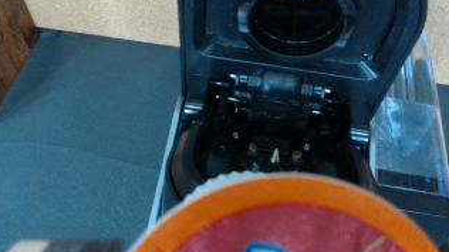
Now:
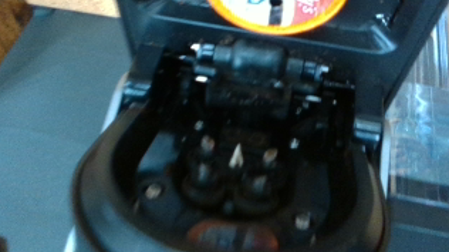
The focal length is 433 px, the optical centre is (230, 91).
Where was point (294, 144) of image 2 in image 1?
[306, 147]
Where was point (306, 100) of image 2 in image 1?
[311, 113]
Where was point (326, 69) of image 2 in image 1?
[328, 91]
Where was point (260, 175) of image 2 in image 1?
[292, 169]
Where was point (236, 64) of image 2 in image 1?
[265, 89]
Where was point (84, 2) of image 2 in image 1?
[90, 25]
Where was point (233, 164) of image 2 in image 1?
[273, 162]
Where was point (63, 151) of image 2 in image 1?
[81, 161]
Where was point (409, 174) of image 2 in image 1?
[386, 169]
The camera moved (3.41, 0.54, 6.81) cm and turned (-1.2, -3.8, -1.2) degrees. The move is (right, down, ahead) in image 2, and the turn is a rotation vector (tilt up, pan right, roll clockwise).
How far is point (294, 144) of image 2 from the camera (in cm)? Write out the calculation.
Same point in image 1: (306, 147)
Lens distortion: small
Corrected for the turn = (306, 147) rotated by (1.2, 3.8, 1.2) degrees = (335, 140)
Shift in x = 335 - 294 = 41 px
Pixels from centre = 335 - 230 = 105 px
Depth = (focal length * move right - pixels from centre * move ahead) / shift = (433 * 3.41 - 105 * 6.81) / 41 = (1476.53 - 715.05) / 41 = 761.48 / 41 = 18.6 cm
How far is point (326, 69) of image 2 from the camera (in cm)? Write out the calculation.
Same point in image 1: (328, 91)
Lens distortion: small
Corrected for the turn = (328, 91) rotated by (1.2, 3.8, 1.2) degrees = (359, 84)
Shift in x = 359 - 326 = 33 px
Pixels from centre = 359 - 230 = 129 px
Depth = (focal length * move right - pixels from centre * move ahead) / shift = (433 * 3.41 - 129 * 6.81) / 33 = (1476.53 - 878.49) / 33 = 598.04 / 33 = 18.1 cm
